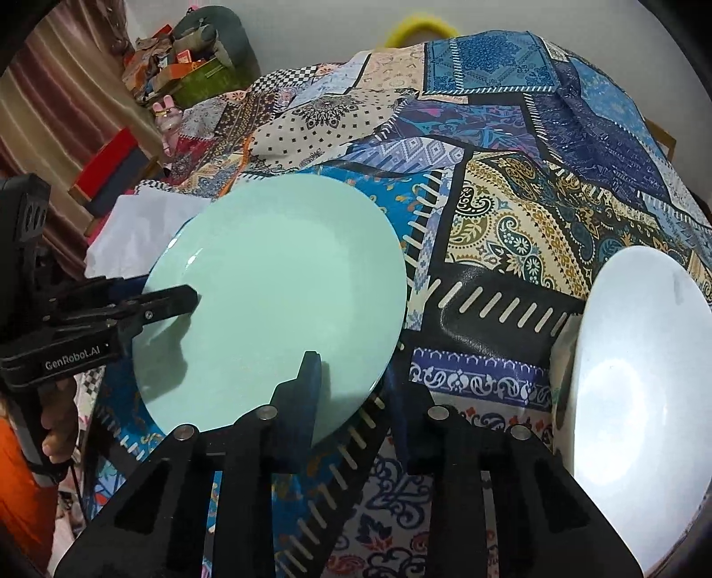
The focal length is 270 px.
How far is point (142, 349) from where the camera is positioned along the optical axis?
0.14m

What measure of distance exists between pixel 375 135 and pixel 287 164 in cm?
16.1

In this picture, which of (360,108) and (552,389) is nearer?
(552,389)

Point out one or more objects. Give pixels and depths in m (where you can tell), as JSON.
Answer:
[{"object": "patchwork tablecloth", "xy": [512, 214], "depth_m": 0.115}, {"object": "white plate", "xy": [641, 400]}]

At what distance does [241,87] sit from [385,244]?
1570 mm

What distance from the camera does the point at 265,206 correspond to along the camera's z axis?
0.17 m

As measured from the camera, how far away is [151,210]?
0.47 meters

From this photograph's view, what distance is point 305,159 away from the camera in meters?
0.36

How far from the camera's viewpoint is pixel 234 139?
615 mm

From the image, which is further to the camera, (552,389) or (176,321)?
(176,321)

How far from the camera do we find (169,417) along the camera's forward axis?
116mm

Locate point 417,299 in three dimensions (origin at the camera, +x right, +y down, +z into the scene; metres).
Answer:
(0.031, 0.002, 0.121)

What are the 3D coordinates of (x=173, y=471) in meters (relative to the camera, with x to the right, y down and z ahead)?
(-0.043, 0.043, 0.047)

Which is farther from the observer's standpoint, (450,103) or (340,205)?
(450,103)

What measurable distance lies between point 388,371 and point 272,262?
98mm

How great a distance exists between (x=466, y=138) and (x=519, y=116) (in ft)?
0.73

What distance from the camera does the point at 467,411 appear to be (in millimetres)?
96

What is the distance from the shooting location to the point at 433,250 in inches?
5.03
